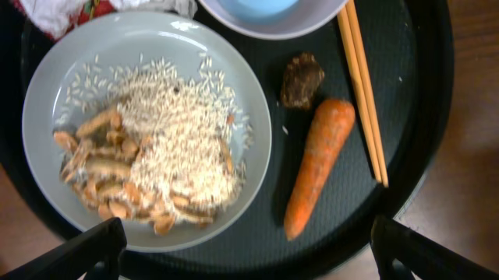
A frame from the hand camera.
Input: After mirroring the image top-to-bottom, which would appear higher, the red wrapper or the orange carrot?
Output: The orange carrot
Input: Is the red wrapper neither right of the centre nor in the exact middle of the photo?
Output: Yes
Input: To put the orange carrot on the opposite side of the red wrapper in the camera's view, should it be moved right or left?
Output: Left
